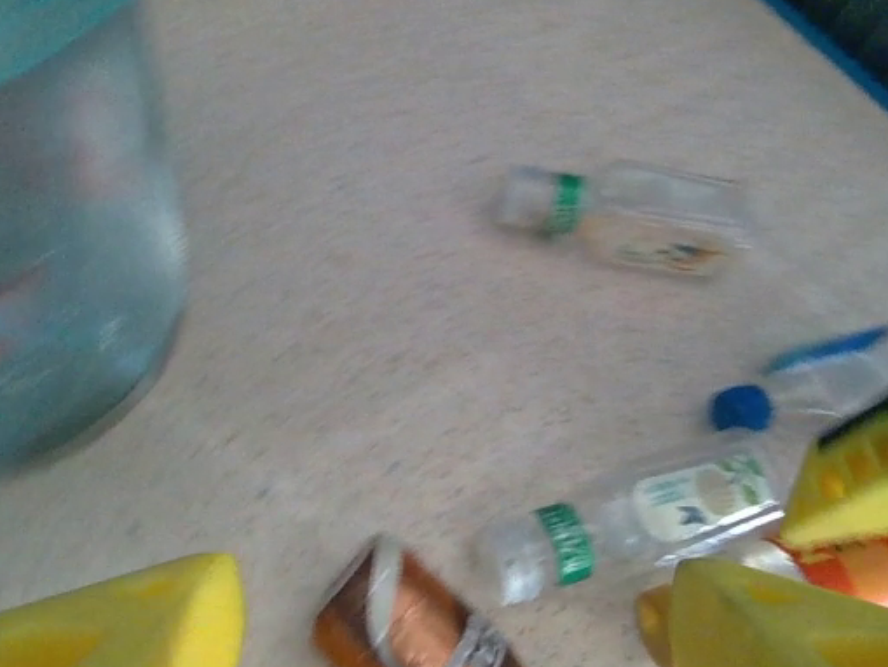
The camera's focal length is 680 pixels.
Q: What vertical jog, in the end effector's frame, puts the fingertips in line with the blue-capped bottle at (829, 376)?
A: down: 128 millimetres
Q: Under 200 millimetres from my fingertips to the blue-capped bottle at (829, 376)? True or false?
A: false
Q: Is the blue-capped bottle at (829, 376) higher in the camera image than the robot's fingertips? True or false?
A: true
